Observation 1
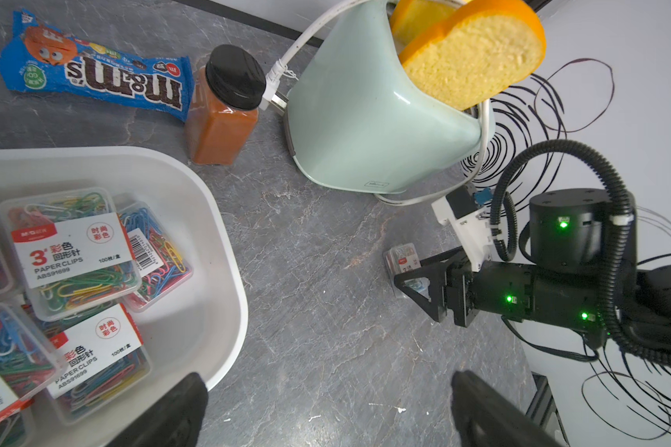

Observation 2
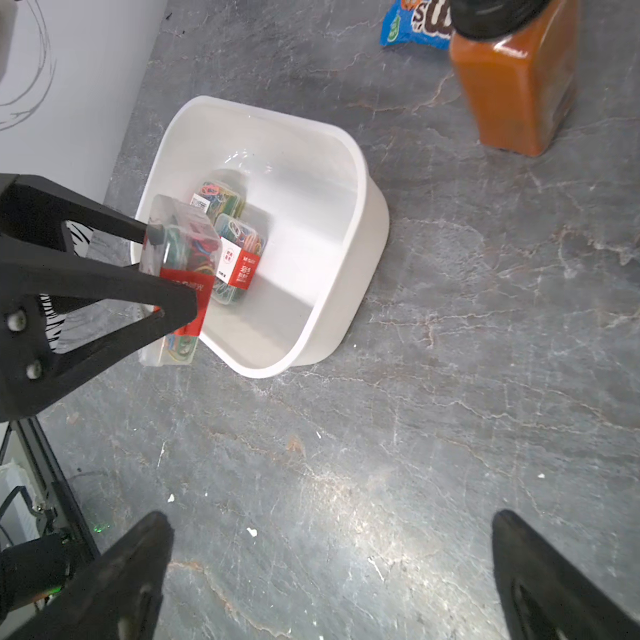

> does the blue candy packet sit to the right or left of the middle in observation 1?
Left
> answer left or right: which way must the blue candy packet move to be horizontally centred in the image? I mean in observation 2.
Left
